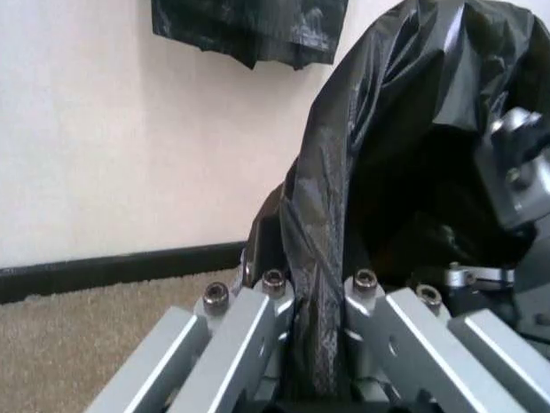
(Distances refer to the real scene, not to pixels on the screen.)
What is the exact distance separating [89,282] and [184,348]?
20.51 inches

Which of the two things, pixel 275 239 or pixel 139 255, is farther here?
pixel 139 255

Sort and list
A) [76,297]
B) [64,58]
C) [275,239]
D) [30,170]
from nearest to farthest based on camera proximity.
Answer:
[275,239], [64,58], [30,170], [76,297]

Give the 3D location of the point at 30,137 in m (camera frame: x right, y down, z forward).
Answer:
(-0.312, -0.066, 0.364)

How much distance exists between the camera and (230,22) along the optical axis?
0.940 feet

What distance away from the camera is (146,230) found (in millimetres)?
499

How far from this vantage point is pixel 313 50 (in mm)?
401

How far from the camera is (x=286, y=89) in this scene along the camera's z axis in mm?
474

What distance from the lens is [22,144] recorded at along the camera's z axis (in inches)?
14.38

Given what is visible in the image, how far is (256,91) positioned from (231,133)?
0.214 ft

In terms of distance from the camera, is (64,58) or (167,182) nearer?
(64,58)

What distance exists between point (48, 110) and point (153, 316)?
28.5cm

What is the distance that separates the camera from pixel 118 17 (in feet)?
1.122

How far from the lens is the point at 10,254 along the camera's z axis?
0.426 metres

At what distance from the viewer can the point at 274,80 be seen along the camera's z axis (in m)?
0.461

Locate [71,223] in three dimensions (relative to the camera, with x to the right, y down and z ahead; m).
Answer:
(-0.313, 0.020, 0.439)
